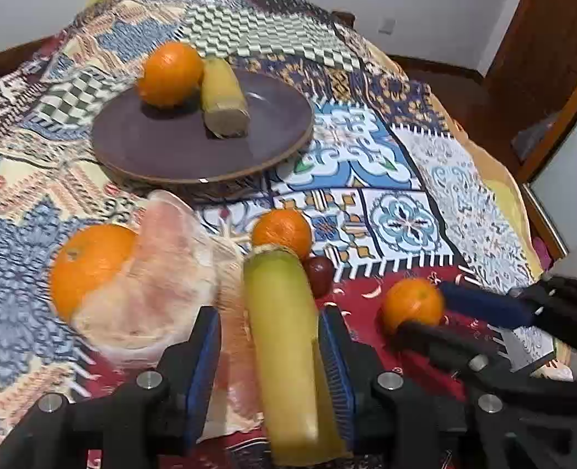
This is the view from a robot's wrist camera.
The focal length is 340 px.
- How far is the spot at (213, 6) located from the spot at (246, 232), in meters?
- 0.471 m
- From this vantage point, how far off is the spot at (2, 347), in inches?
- 5.2 in
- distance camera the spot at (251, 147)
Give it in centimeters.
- 26.3 cm
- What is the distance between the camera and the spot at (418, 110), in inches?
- 15.0 in
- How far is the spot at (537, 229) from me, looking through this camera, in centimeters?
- 110.6 cm
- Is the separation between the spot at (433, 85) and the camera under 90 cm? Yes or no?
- No
